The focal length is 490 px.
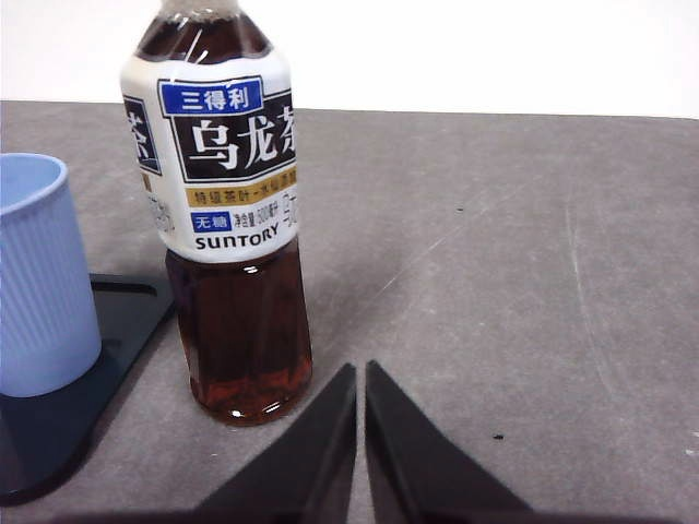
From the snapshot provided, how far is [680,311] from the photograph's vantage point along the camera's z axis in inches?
12.68

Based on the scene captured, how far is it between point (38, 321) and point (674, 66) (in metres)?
0.730

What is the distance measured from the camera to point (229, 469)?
22.1 cm

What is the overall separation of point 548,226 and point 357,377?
0.232 metres

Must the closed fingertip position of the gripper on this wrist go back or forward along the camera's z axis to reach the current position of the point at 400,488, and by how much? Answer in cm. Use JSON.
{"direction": "back", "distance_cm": 4.7}

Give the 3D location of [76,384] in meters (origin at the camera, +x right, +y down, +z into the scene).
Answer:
(-0.147, 0.065, 0.259)

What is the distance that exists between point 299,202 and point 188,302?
25.0 centimetres

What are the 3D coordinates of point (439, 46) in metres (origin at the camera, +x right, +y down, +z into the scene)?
(0.102, -0.270, 0.623)

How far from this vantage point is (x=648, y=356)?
0.288 meters

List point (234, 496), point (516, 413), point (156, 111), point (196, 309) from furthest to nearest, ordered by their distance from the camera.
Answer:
point (516, 413) → point (196, 309) → point (156, 111) → point (234, 496)

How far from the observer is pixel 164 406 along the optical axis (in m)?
0.254

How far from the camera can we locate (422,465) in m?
0.076

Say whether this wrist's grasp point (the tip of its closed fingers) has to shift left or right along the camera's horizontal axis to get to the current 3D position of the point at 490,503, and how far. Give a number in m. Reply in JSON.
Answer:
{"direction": "right", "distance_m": 0.017}

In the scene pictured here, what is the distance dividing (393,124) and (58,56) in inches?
17.56

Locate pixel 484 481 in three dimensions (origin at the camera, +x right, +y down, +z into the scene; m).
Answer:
(0.018, 0.032, 0.072)

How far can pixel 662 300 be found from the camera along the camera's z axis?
332mm

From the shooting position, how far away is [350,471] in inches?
4.17

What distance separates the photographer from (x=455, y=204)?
17.52 inches

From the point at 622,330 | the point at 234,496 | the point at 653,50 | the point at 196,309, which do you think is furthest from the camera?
the point at 653,50

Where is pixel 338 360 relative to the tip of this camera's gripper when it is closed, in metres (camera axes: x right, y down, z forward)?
(-0.013, 0.028, 0.160)

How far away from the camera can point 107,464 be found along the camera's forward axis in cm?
22.7

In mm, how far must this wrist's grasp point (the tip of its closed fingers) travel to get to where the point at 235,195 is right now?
88

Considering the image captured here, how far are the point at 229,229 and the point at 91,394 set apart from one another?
0.452 ft

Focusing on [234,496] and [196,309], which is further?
[196,309]

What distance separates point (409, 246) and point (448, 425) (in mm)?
169

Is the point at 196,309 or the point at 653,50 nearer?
the point at 196,309
